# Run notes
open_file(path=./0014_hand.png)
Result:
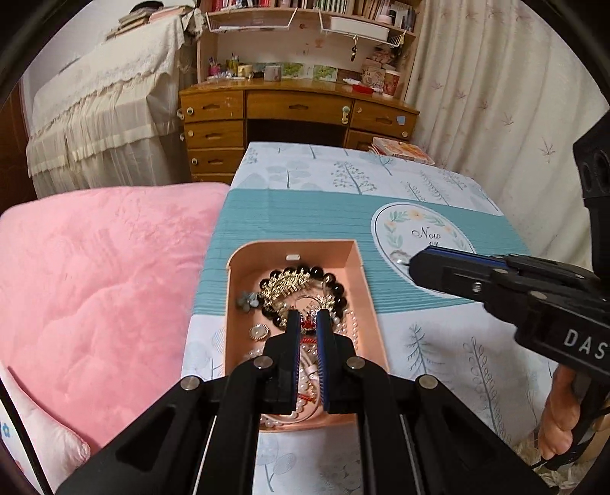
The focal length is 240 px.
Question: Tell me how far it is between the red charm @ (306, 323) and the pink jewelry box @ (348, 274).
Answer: 7.7 centimeters

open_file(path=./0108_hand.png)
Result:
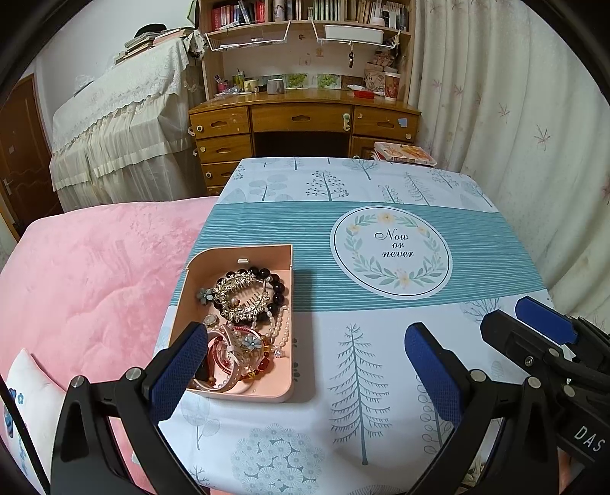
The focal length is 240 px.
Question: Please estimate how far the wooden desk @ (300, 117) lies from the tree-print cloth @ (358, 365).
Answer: 109.8 centimeters

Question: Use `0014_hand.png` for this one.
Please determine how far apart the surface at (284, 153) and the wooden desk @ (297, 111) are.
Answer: 65.1 centimeters

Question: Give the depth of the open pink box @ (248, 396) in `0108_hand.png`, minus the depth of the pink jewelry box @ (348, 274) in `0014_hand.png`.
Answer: -8.7 centimeters

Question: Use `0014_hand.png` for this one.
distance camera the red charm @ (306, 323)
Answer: 22.0 centimeters

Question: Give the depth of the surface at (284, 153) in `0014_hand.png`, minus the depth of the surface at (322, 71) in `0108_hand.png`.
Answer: -70.1 centimeters

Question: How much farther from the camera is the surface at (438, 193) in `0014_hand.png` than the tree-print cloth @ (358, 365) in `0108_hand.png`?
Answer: 22.2 centimeters

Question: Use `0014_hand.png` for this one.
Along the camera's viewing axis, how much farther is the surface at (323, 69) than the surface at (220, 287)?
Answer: 90.5 centimeters

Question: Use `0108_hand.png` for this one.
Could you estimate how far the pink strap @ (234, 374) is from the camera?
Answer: 20.3 centimeters

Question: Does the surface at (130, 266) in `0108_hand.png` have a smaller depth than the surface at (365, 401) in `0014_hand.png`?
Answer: no

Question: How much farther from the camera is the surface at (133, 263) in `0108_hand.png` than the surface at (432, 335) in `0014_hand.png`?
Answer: 26.9 centimeters

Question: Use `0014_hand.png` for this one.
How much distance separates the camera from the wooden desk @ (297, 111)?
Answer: 93.9 centimeters

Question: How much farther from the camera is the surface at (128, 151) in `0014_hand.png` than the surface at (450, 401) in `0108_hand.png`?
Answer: 83.2 centimeters

